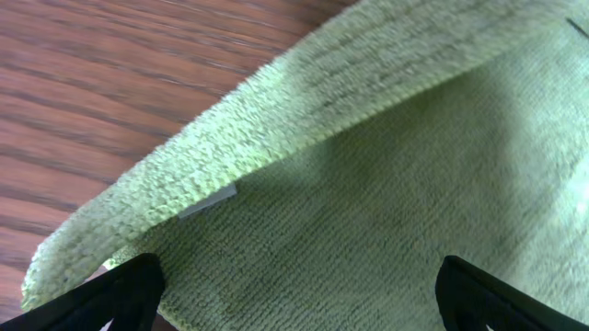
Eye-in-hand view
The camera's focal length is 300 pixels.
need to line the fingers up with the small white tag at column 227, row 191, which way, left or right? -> left
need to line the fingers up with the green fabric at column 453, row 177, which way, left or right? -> right
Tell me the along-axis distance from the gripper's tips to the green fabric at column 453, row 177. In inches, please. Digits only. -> 1.0
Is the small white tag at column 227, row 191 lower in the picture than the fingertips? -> no
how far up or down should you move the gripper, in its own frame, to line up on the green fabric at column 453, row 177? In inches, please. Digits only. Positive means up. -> 0.8
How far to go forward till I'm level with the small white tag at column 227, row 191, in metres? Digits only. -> 0.017
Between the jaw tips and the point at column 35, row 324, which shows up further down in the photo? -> the point at column 35, row 324
